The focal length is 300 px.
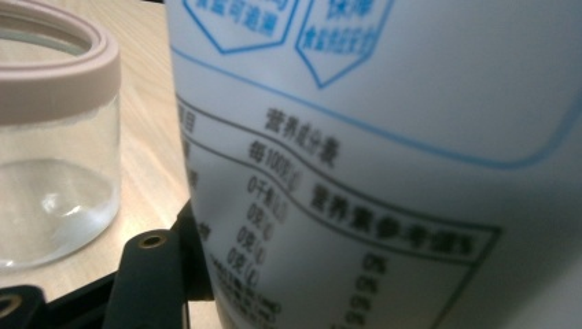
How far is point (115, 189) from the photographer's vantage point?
0.156 m

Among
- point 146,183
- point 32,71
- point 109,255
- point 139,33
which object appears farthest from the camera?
point 139,33

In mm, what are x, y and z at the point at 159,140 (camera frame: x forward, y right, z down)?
(231, -101, -19)

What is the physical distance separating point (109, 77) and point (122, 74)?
0.691 ft

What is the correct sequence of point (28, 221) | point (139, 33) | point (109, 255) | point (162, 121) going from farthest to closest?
point (139, 33) → point (162, 121) → point (109, 255) → point (28, 221)

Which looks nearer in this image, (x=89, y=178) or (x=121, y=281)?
(x=121, y=281)

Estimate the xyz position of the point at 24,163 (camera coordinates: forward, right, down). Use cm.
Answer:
(10.4, -9.3, 0.0)

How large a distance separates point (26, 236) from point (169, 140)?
124mm

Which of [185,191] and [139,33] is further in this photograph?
[139,33]

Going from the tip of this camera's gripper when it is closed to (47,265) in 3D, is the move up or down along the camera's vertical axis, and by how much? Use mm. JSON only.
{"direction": "down", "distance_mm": 39}

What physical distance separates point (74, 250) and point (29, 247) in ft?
0.060

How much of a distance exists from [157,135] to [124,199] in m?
0.074

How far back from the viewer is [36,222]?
12.0 cm

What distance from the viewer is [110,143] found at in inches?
5.23

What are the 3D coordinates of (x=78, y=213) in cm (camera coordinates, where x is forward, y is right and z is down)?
(13.2, -9.4, 2.2)

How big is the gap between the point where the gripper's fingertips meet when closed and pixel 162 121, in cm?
18.7

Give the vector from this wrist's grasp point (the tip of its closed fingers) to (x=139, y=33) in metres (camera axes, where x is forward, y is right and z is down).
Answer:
(0.270, -0.204, -0.176)

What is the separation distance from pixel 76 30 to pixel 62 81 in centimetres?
4.7

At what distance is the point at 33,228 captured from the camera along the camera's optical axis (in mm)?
120

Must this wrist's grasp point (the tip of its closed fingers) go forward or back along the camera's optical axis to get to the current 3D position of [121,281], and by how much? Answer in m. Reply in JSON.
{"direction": "back", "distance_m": 0.049}

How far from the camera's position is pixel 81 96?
0.102 meters

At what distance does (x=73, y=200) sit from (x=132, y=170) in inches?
2.87

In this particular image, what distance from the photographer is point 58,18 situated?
0.125m

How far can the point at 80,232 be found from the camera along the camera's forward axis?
0.138 metres

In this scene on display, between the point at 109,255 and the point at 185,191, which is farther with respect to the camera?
the point at 185,191

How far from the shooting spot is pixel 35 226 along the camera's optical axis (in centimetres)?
12.0

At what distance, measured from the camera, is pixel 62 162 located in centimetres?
11.3
